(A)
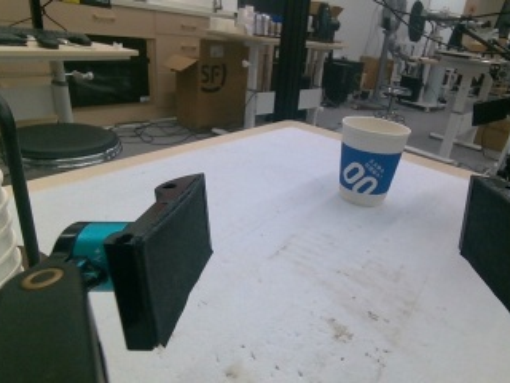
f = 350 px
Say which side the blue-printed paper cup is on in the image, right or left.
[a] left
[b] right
[b]
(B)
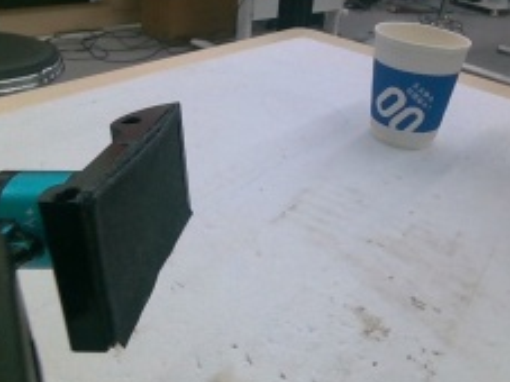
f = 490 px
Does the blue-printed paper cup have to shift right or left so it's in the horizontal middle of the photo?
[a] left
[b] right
[a]
